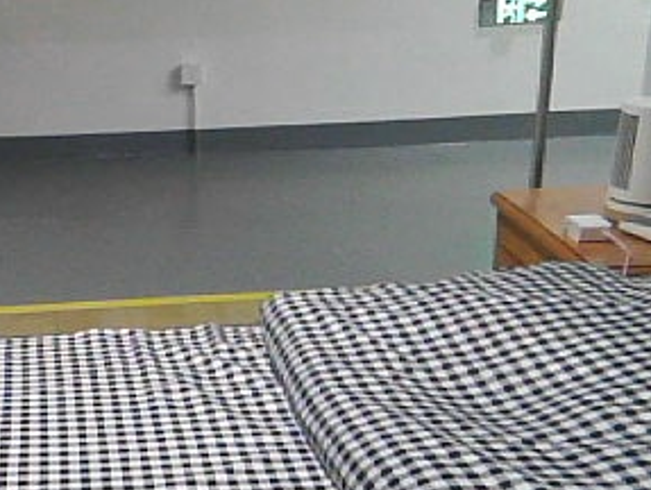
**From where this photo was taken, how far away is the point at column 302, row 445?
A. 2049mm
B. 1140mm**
B

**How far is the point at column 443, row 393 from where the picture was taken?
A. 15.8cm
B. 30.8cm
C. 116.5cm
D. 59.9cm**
C

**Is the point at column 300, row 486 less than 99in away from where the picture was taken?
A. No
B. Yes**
B

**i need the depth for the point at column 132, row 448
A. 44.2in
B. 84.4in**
A

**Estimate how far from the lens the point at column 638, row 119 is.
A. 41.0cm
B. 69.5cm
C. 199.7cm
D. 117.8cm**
C

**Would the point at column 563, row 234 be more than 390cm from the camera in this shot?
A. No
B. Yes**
A

